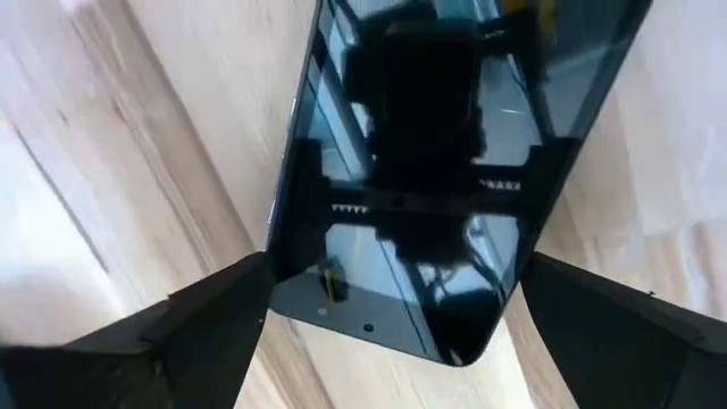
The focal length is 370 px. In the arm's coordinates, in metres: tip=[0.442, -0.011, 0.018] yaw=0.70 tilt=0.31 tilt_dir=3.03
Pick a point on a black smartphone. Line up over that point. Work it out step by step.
Black smartphone: at (437, 170)
Spot straight below the gripper: (400, 272)
Error right in the image ≈ 0.010 m
Error up in the image ≈ 0.031 m
Image right, in the arm's axes = (cos(yaw), sin(yaw)) = (cos(0.70), sin(0.70)) = (0.765, 0.644)
Image up, in the arm's axes = (-sin(yaw), cos(yaw)) = (-0.644, 0.765)
Move = error right × image right + error up × image up = 0.010 × (0.765, 0.644) + 0.031 × (-0.644, 0.765) = (-0.012, 0.030) m
Target = tip + move = (0.442, -0.011) + (-0.012, 0.030) = (0.430, 0.019) m
Distance to move = √((-0.012)² + 0.030²) = 0.032 m
Lined up before the move (within 0.02 m)? 0.032 ≥ 0.02, so no
